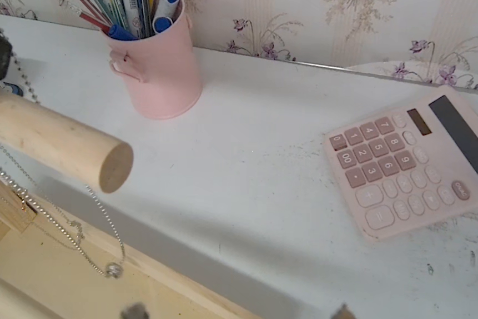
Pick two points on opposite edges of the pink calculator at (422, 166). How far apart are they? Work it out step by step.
Physical size ≈ 11.9 cm
Edges: (398, 105), (443, 219)
Apparent size = √((443 - 398)² + (219 - 105)²) = 123 px
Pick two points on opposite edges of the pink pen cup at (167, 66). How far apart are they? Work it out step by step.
Physical size ≈ 8.3 cm
Edges: (125, 82), (195, 56)
Apparent size = √((195 - 125)² + (82 - 56)²) = 75 px
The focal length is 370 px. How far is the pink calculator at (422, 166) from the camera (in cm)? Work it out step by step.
Distance from the camera = focal length × physical size / apparent size = 370 × 11.9 / 123 = 35.8 cm
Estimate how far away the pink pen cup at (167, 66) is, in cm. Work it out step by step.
Distance from the camera = focal length × physical size / apparent size = 370 × 8.3 / 75 = 40.9 cm
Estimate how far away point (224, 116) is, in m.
0.453
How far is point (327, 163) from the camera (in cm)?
39.9
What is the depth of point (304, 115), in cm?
44.1
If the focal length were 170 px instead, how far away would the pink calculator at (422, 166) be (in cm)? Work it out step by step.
Distance from the camera = focal length × physical size / apparent size = 170 × 11.9 / 123 = 16.4 cm
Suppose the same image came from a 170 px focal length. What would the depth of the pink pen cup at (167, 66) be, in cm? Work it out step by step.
Distance from the camera = focal length × physical size / apparent size = 170 × 8.3 / 75 = 18.8 cm
